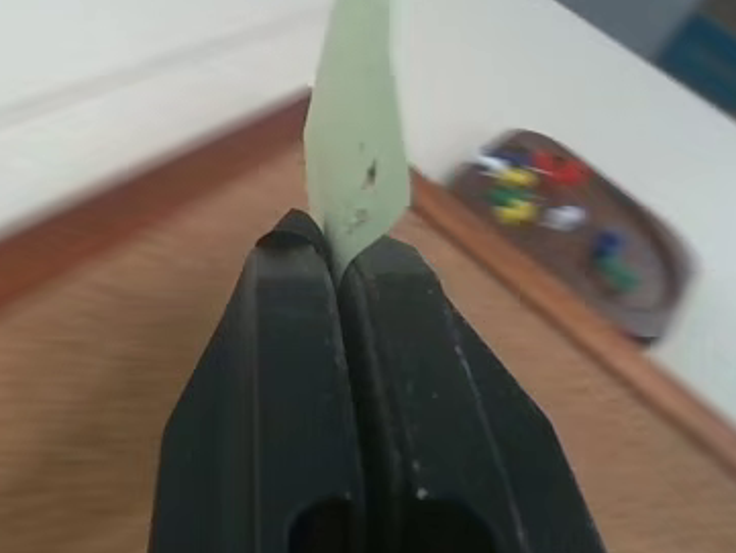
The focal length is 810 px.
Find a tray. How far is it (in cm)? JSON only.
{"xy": [584, 237], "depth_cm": 27.9}
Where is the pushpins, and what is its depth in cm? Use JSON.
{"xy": [520, 178], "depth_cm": 29.5}
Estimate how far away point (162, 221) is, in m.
0.215
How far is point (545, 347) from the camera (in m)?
0.233
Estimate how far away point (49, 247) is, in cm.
19.6
